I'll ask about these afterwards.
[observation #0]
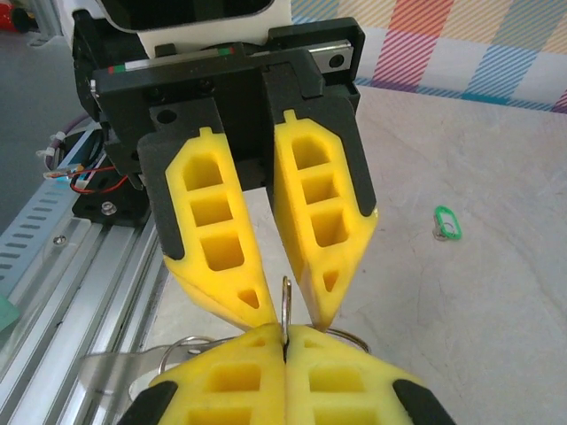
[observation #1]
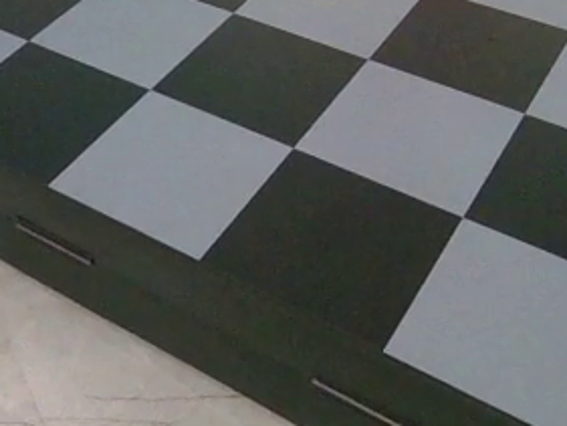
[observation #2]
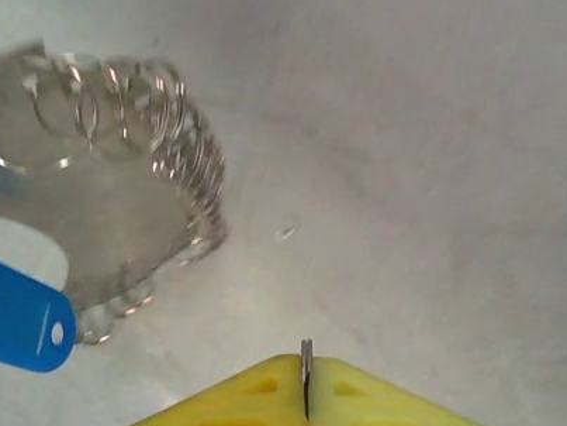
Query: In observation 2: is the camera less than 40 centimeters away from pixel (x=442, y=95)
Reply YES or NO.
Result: YES
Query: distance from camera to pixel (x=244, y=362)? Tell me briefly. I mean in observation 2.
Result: The camera is 22.7 centimeters from pixel (x=244, y=362).
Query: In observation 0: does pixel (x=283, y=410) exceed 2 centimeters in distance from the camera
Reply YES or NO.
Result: YES
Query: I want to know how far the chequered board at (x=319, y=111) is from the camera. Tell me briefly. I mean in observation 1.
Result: Around 19.5 centimeters.
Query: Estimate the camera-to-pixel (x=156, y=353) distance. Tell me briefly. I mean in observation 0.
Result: Pixel (x=156, y=353) sits about 25.4 centimeters away.
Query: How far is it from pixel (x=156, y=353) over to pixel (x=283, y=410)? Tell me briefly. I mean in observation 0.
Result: approx 22.9 centimeters
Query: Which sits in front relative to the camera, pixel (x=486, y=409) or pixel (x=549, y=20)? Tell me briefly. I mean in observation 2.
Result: The nearer one is pixel (x=486, y=409).
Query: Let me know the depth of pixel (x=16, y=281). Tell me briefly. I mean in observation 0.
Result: About 28.0 centimeters from the camera.
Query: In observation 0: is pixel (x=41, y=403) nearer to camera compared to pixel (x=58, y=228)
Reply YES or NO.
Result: YES
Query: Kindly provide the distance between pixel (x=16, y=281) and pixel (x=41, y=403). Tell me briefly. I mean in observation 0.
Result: About 10.5 centimeters.
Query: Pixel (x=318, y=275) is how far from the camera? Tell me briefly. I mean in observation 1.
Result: It's roughly 16.1 centimeters from the lens.
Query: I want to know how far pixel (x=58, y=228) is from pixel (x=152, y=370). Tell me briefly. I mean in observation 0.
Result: 16.6 centimeters or so.
